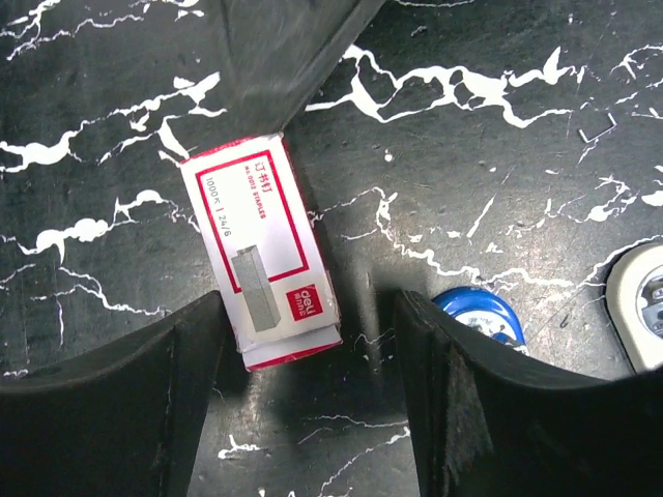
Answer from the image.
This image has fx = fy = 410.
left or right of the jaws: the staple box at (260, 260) left
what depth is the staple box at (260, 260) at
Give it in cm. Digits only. 13.7
